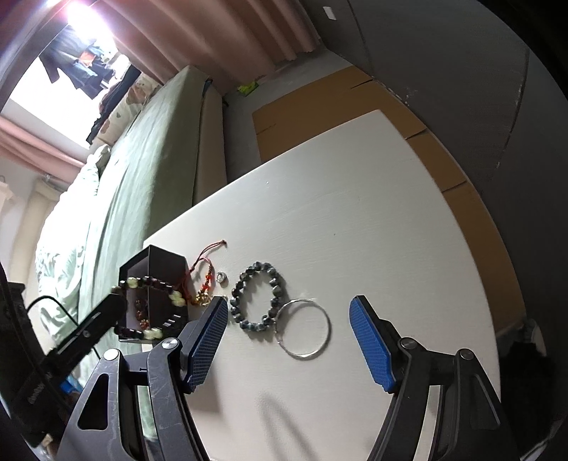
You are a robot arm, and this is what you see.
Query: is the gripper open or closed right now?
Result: open
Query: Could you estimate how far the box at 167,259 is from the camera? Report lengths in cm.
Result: About 24.6 centimeters
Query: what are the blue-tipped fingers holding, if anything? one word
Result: nothing
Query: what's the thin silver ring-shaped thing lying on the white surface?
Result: a bangle or bracelet
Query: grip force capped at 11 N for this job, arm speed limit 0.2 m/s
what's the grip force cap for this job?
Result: 11 N
